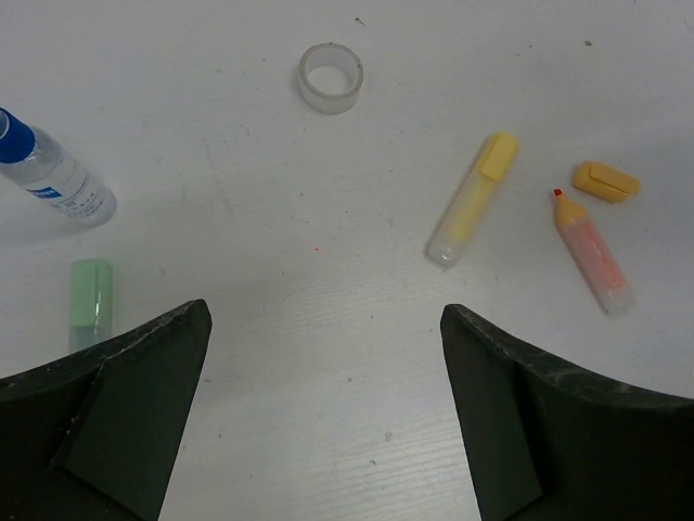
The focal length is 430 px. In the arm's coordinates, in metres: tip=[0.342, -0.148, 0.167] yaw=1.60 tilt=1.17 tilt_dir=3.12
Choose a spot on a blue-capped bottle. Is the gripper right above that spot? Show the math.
Blue-capped bottle: at (55, 173)
Where the gripper would land: (305, 348)
Error right in the picture ≈ -0.143 m
Error up in the picture ≈ 0.086 m
Picture right, in the arm's axes = (cos(yaw), sin(yaw)) = (cos(1.60), sin(1.60)) = (-0.029, 1.000)
Picture up, in the arm's axes = (-sin(yaw), cos(yaw)) = (-1.000, -0.029)
Move = error right · picture right + error up · picture up = -0.143 · (-0.029, 1.000) + 0.086 · (-1.000, -0.029) = (-0.082, -0.145) m
Goal = tip + move = (0.342, -0.148) + (-0.082, -0.145) = (0.260, -0.293) m
Length of the move = √((-0.082)² + (-0.145)²) = 0.167 m
Lined up (within 0.02 m)? 0.167 ≥ 0.02, so no
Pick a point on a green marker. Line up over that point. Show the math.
Green marker: at (90, 297)
Where the gripper would land: (305, 348)
Error right in the picture ≈ -0.139 m
Error up in the picture ≈ 0.028 m
Picture right, in the arm's axes = (cos(yaw), sin(yaw)) = (cos(1.60), sin(1.60)) = (-0.029, 1.000)
Picture up, in the arm's axes = (-sin(yaw), cos(yaw)) = (-1.000, -0.029)
Move = error right · picture right + error up · picture up = -0.139 · (-0.029, 1.000) + 0.028 · (-1.000, -0.029) = (-0.024, -0.140) m
Goal = tip + move = (0.342, -0.148) + (-0.024, -0.140) = (0.318, -0.288) m
Length of the move = √((-0.024)² + (-0.140)²) = 0.142 m
Lined up before the move (within 0.02 m)? 0.142 ≥ 0.02, so no
